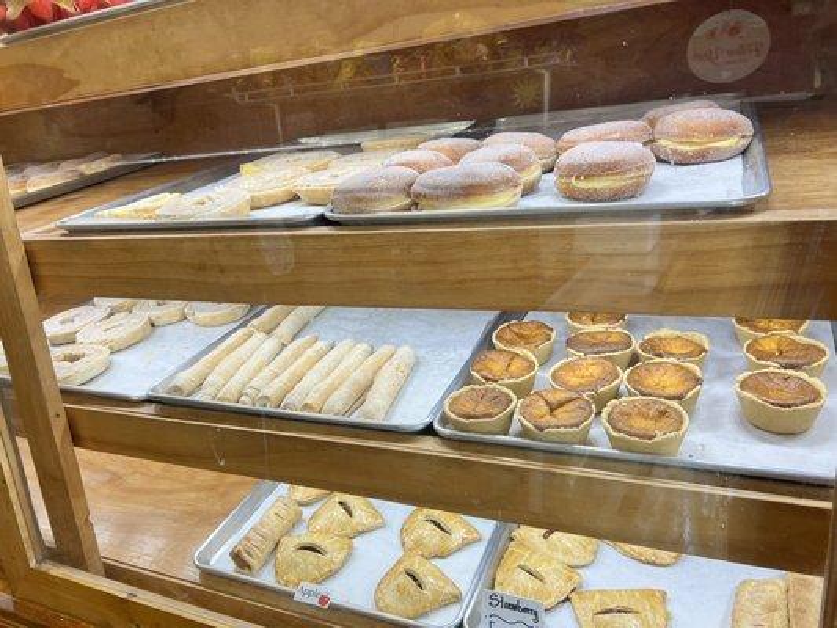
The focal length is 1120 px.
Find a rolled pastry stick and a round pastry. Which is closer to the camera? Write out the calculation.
Rolled pastry stick: at (206, 365), depth: about 142.9 cm
Round pastry: at (468, 187), depth: about 109.2 cm
Compare the depths: 109.2 < 142.9
Closer to the camera: round pastry
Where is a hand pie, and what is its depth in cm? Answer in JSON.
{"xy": [534, 575], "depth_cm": 134.7}
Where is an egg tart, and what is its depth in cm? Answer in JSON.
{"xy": [781, 399], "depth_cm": 110.5}
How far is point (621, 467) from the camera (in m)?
1.095
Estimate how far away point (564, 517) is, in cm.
110.9
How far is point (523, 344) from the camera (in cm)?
133.9
